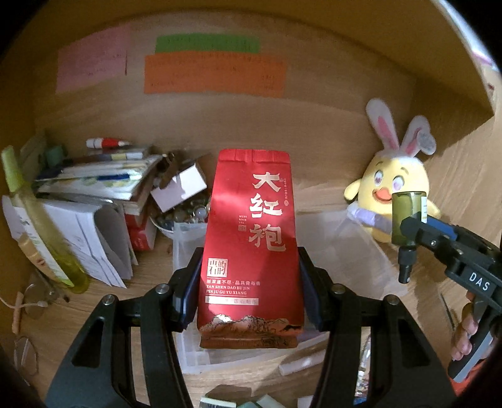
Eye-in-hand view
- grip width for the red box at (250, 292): 5 cm.
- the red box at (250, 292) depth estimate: 9 cm.
